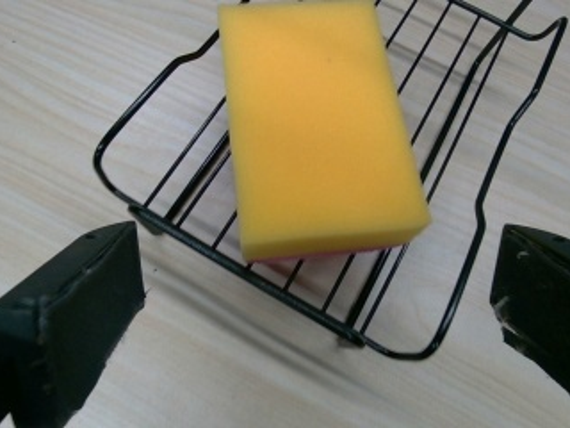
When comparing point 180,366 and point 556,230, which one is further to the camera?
point 556,230

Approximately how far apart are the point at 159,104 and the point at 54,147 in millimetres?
62

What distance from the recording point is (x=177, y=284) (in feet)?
0.623

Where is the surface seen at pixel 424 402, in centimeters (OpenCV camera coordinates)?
(6.5, 8.7, 17.9)

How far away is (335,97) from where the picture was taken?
0.513ft

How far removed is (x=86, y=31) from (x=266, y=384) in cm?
23.3

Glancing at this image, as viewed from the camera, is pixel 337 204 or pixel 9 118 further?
pixel 9 118

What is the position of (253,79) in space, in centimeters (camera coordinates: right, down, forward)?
(-1.3, -5.4, 15.6)

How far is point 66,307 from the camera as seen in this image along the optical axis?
63mm

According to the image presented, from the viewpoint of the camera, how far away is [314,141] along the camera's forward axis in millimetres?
149

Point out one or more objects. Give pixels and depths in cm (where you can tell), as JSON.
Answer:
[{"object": "black wire rack", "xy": [478, 218]}, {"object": "yellow sponge", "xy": [319, 129], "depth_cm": 15.1}]

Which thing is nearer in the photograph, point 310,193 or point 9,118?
point 310,193

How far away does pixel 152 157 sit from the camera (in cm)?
21.3

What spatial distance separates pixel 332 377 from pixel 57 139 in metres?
0.192

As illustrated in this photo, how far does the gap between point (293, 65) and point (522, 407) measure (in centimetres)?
18.8

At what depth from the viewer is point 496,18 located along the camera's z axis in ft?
0.741

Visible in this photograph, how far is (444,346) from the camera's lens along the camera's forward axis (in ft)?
0.619

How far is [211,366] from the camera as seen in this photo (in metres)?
0.178
